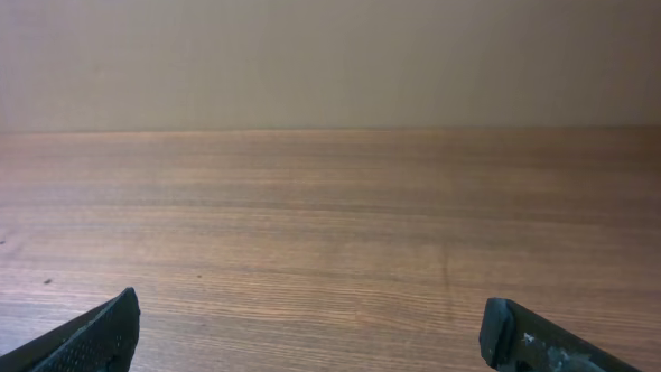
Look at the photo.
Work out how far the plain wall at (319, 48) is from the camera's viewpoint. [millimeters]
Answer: ~547 millimeters
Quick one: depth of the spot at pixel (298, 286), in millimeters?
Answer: ~318 millimeters
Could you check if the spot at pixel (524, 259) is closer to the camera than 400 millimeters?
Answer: Yes
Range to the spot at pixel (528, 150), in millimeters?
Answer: ~511 millimeters
